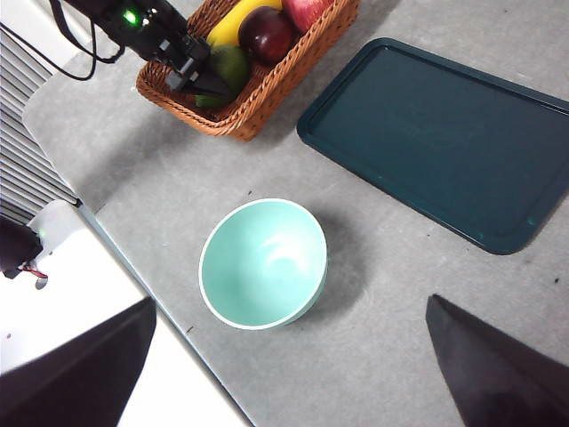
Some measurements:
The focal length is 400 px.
To be placed on the dark tray located at <436, 133>, does the avocado have to go down or up in the frame?
[A] up
[B] down
Answer: [B]
Pretend the robot grabs the dark tray located at <436, 133> and brings it to the avocado. Does the gripper carry it left or right in the frame?
[A] left
[B] right
Answer: [A]
Imagine someone sliding the dark tray located at <436, 133> over to the basket located at <259, 110>. Right or left, in the image?
[A] left
[B] right
Answer: [A]
In this image, which way should the gripper move vertically to get farther from the basket located at <259, 110>? Choose up or down.
[A] down
[B] up
Answer: [A]
Does the gripper undershoot the basket located at <259, 110> with its fingertips when it advances 50 cm in its pointing direction?
[A] No
[B] Yes
Answer: [A]
